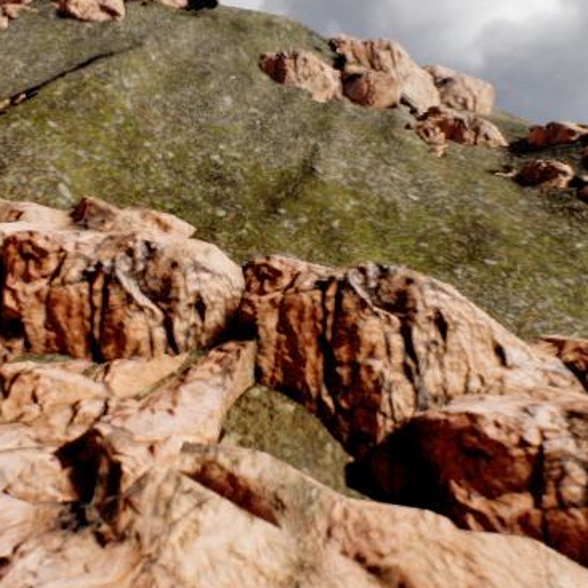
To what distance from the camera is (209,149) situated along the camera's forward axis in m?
64.2

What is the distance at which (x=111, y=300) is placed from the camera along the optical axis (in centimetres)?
3332

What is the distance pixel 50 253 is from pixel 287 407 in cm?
1948

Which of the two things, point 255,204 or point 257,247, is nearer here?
point 257,247

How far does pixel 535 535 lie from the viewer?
25616 millimetres

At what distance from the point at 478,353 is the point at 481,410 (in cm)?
779

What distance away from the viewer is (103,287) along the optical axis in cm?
3343

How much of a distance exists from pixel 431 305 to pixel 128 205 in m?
32.9

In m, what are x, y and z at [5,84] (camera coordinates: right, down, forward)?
(-43.93, -32.01, 70.53)

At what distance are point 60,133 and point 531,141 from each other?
2718 inches

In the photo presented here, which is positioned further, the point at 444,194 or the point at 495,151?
the point at 495,151

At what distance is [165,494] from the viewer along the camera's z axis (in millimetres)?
23614

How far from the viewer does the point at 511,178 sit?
71224 millimetres

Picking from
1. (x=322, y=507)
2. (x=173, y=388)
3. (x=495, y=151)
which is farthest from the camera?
(x=495, y=151)

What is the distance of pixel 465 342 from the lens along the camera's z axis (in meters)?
34.7

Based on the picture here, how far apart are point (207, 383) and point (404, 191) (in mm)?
41350

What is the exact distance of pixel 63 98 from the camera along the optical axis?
6080 centimetres

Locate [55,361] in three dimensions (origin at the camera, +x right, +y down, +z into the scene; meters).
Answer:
(-15.67, 4.31, 32.75)

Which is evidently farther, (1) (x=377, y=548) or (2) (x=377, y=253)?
(2) (x=377, y=253)

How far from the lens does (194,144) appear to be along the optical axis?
64.8 meters

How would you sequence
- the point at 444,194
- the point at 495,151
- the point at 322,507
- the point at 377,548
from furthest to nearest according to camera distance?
the point at 495,151 > the point at 444,194 > the point at 322,507 > the point at 377,548

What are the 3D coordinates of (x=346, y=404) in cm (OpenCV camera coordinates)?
(292, 625, 3160)

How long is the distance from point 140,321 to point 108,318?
7.06 feet
